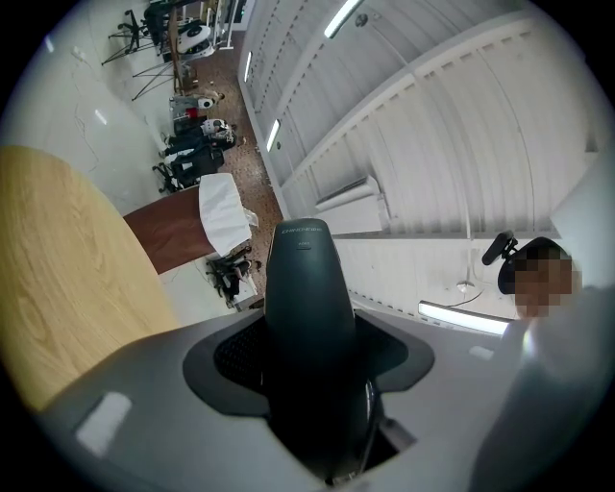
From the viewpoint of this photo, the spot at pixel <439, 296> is 153 centimetres away.
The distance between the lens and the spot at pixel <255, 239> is 389 centimetres.
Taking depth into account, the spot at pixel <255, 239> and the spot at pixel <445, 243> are 400 centimetres apart.
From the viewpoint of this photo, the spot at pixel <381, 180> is 178 centimetres away.
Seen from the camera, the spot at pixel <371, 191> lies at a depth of 170 centimetres.
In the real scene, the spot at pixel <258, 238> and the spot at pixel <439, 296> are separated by 413 centimetres, point to point.
